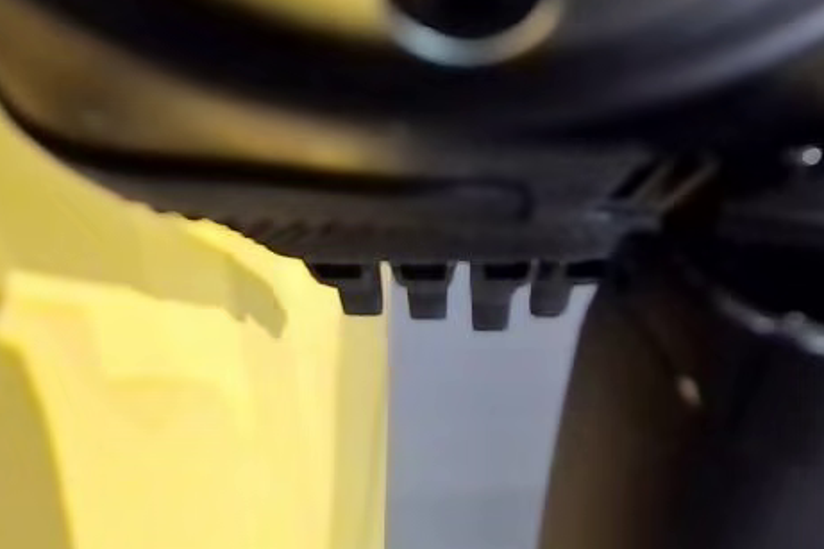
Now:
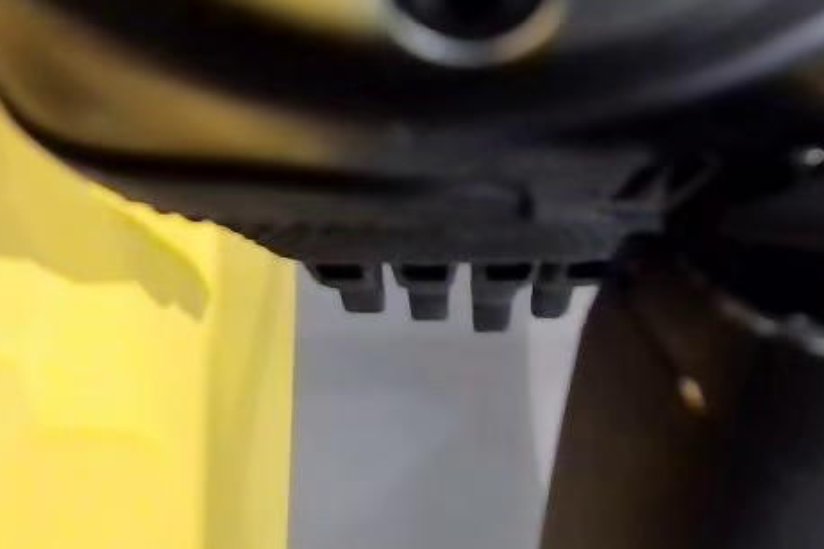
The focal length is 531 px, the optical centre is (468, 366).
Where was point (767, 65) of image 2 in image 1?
on the gripper
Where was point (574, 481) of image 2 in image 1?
on the gripper
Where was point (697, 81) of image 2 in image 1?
on the gripper
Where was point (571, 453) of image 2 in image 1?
on the gripper
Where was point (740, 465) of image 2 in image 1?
on the gripper
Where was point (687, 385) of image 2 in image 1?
on the gripper
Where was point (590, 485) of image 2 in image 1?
on the gripper
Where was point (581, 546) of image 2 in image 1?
on the gripper
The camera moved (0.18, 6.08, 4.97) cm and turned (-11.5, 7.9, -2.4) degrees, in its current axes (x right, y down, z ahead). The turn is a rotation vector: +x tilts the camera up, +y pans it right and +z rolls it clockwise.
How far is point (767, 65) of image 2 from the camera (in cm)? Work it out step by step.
Same point in image 1: it moves with the camera, so can't triangulate
Estimated depth ≈ 4.1 cm
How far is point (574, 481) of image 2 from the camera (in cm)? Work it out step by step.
Same point in image 1: it moves with the camera, so can't triangulate
Estimated depth ≈ 6.4 cm
